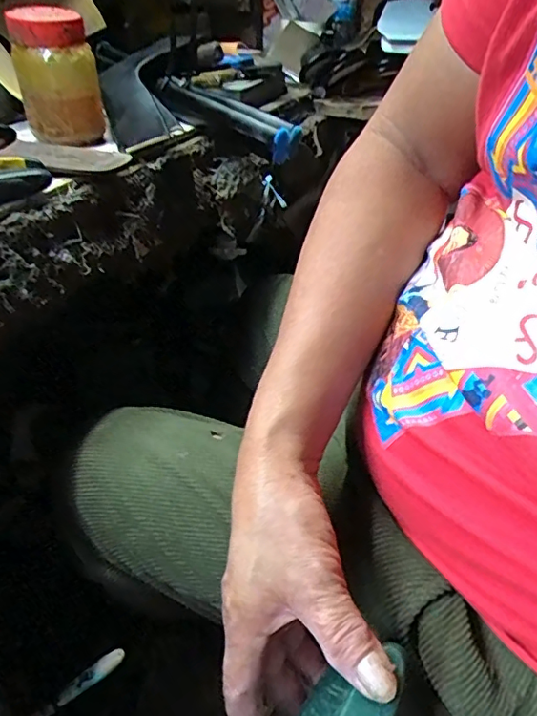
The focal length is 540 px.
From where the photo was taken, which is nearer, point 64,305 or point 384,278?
point 384,278

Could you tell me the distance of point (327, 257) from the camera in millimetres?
341

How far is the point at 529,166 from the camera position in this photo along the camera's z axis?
0.237 meters

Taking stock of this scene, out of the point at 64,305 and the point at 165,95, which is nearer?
the point at 64,305

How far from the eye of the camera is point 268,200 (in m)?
0.679

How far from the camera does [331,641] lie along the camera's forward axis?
264 mm

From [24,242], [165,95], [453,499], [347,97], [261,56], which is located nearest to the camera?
[453,499]

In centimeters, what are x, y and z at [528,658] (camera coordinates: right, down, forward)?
(14.8, 17.1, 30.3)

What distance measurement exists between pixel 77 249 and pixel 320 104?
572 mm

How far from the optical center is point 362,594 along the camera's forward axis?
0.330 meters

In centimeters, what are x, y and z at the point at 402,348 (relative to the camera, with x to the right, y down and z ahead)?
(8.2, -0.6, 32.9)

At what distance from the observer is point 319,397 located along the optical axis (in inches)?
12.45

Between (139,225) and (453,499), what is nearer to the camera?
(453,499)

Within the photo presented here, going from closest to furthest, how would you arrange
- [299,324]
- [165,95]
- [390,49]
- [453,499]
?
1. [453,499]
2. [299,324]
3. [165,95]
4. [390,49]

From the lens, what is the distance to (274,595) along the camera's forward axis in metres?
0.279

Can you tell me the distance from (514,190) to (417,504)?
0.593ft

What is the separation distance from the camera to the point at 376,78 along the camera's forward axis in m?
0.894

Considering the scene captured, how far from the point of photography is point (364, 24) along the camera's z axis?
1.015m

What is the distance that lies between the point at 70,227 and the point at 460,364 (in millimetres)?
338

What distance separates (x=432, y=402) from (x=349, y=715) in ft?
0.526

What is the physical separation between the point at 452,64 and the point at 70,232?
1.026ft

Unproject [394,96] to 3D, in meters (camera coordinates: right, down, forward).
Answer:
(0.081, -0.167, 0.341)

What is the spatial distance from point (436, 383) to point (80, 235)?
1.057ft
